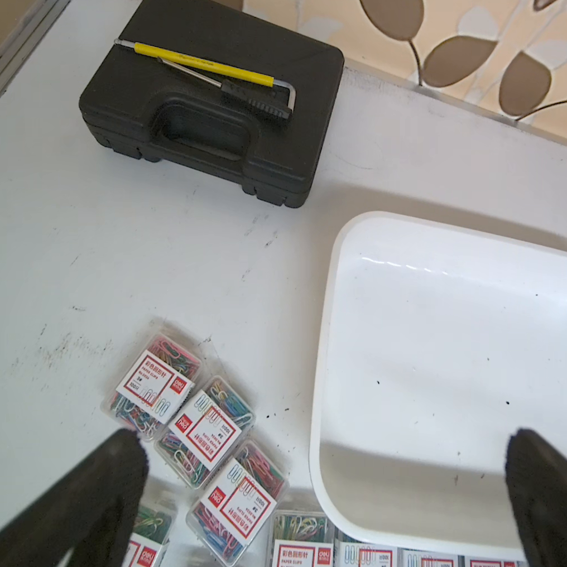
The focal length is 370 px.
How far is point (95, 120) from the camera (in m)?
0.357
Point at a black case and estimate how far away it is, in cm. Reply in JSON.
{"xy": [210, 96], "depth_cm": 37.6}
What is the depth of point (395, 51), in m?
0.527
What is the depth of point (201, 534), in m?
0.279
